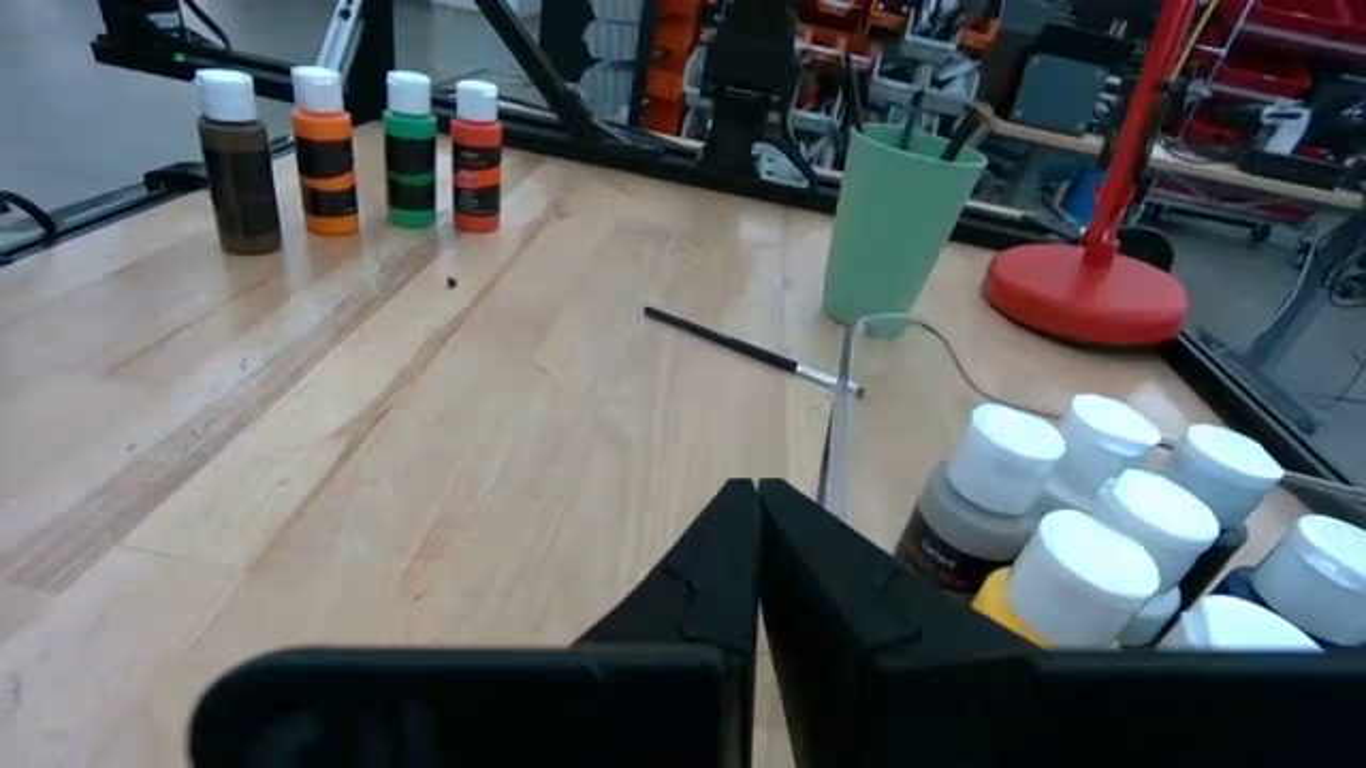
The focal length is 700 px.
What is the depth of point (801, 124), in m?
2.134
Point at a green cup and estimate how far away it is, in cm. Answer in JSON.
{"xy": [903, 193], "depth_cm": 42.2}
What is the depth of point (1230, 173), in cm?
198.1
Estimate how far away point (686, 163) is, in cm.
68.7
